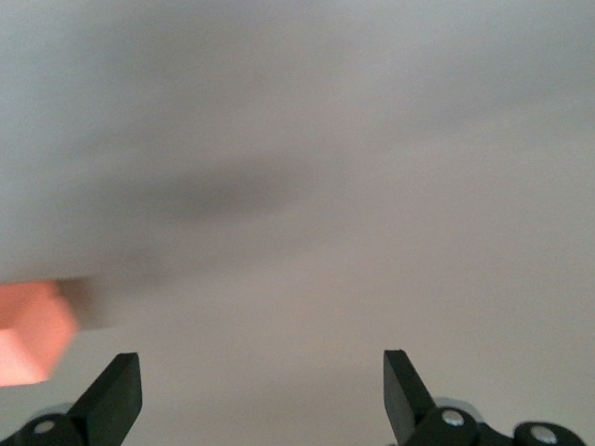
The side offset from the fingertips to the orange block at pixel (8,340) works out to 21.2 cm to the left.
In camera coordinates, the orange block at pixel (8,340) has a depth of 32.5 cm.
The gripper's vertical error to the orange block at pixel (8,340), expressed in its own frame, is 6.5 cm down.
